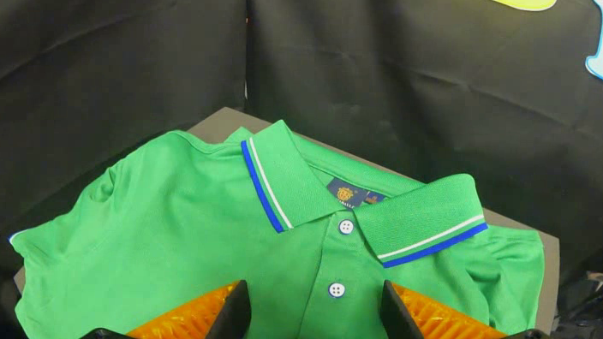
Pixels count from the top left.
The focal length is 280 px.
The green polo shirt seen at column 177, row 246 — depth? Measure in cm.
16.8 cm.

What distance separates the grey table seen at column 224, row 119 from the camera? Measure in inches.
12.1 in.

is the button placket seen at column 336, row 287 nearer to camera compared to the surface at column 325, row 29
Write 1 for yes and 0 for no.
1

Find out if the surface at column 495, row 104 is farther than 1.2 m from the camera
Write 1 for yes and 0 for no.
0

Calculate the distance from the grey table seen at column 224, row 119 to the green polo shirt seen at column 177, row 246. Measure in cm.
18.6 cm.

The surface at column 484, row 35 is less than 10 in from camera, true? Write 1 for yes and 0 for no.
0

